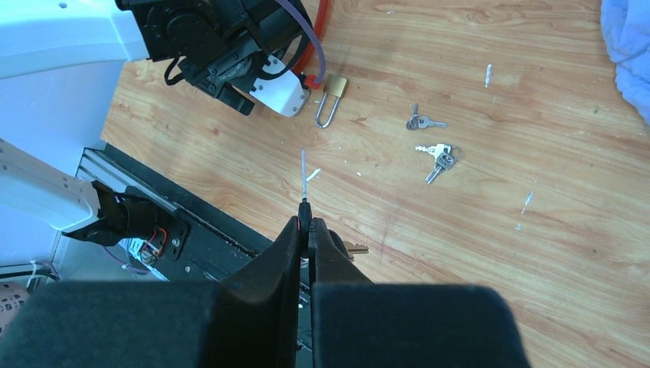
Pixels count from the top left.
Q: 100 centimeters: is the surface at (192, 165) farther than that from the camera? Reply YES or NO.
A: NO
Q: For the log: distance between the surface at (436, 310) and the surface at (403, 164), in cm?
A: 38.4
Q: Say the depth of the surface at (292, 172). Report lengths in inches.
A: 18.9
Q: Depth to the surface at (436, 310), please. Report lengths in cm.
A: 3.2
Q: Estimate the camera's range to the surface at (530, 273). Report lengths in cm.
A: 33.1
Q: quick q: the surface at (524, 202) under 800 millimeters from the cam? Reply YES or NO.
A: YES
